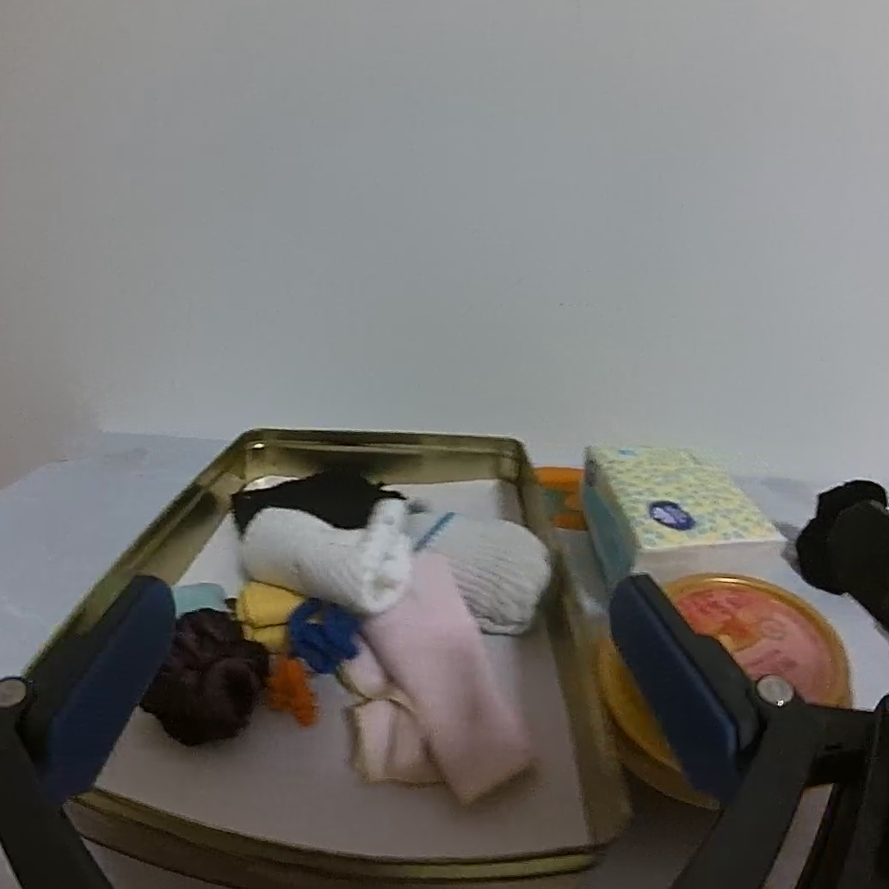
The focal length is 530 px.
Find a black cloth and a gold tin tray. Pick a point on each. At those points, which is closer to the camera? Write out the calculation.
Black cloth: at (336, 495), depth ≈ 31.6 cm
Gold tin tray: at (293, 864), depth ≈ 9.7 cm
Comparison: 9.7 < 31.6
Answer: gold tin tray
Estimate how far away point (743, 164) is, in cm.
30.5
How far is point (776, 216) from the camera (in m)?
0.313
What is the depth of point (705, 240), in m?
0.336
